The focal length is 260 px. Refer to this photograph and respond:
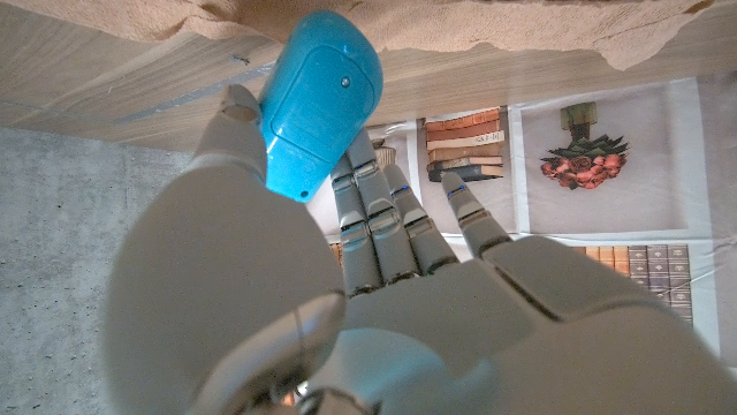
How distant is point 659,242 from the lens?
337 millimetres

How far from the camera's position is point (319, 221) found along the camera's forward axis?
23.88 inches

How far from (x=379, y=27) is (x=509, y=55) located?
149 mm

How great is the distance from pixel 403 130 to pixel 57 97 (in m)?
0.531

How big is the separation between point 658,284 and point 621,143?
17.8 centimetres

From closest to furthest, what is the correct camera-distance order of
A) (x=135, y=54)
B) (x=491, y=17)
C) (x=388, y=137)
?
(x=491, y=17) < (x=135, y=54) < (x=388, y=137)

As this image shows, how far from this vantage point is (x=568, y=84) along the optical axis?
33.8 centimetres

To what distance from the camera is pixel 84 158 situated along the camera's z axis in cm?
61.7

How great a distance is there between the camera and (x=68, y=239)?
597 mm

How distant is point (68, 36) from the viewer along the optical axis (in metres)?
0.232

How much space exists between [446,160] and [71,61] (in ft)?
1.632

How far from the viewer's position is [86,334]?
62.6 centimetres

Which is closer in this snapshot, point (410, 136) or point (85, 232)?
point (410, 136)

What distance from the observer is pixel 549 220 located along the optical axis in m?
0.393

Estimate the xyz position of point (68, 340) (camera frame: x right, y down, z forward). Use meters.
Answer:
(-0.686, 0.272, 0.599)

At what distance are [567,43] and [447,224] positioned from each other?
0.908 ft

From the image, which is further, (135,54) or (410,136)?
(410,136)

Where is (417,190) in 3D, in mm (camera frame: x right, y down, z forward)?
(102, -39, 481)

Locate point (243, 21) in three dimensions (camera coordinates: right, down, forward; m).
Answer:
(-0.090, -0.133, 0.193)

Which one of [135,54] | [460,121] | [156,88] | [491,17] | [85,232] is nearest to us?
[491,17]

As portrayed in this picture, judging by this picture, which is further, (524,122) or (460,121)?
(460,121)

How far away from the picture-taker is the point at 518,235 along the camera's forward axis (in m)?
0.412

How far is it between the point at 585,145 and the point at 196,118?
63.4 centimetres
